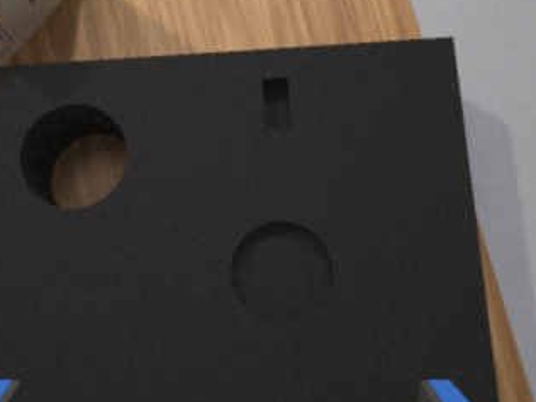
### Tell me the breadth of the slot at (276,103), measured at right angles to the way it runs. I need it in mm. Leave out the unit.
9

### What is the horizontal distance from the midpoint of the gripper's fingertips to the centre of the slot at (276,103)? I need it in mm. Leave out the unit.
96

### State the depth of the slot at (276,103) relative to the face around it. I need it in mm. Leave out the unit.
6

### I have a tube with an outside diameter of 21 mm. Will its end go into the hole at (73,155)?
Yes.

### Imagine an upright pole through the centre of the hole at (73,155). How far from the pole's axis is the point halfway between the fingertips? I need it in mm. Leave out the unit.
93

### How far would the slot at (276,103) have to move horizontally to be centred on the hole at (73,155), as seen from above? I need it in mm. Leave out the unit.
72

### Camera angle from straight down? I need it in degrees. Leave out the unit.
12

